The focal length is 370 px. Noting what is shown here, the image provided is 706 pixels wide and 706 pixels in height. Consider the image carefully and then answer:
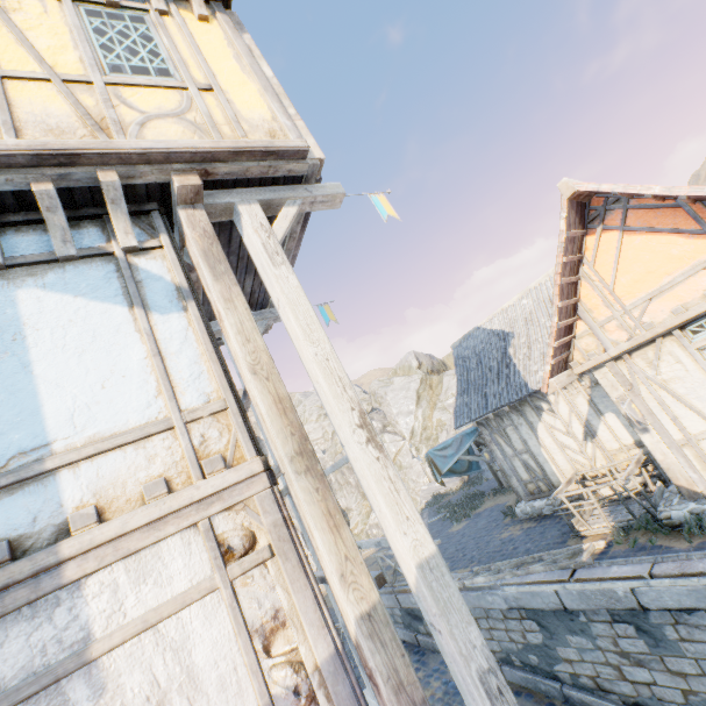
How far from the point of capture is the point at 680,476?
7194 millimetres

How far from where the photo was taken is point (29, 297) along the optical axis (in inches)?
119

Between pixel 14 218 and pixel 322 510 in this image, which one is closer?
pixel 322 510

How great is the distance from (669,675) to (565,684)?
224 centimetres

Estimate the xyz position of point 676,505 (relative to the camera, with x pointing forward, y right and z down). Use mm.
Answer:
(7262, 6168, 2913)

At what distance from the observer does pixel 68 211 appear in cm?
343

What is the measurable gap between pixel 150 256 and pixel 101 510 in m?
2.28

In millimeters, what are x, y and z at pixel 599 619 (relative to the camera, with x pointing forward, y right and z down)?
(6906, 4484, 4857)

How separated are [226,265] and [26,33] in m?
3.00

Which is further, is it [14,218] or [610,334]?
[610,334]

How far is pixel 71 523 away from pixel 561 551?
9.61 metres

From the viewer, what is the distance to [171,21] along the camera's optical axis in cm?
446

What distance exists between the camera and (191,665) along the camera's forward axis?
2348mm

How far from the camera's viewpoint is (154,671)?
2.28 m

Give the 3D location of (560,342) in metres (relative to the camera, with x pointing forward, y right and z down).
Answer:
(7.41, 4.06, -0.20)

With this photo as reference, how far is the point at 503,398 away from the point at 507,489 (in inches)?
269

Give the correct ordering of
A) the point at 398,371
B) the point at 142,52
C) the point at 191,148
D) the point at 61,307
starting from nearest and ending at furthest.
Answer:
the point at 61,307 → the point at 191,148 → the point at 142,52 → the point at 398,371

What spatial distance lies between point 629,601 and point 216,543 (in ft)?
23.9

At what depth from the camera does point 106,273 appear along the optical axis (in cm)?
334

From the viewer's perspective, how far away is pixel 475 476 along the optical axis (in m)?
22.8

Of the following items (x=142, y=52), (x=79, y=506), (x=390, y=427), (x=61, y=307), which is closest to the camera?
(x=79, y=506)

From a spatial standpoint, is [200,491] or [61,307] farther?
[61,307]

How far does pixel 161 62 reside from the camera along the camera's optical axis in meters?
4.04
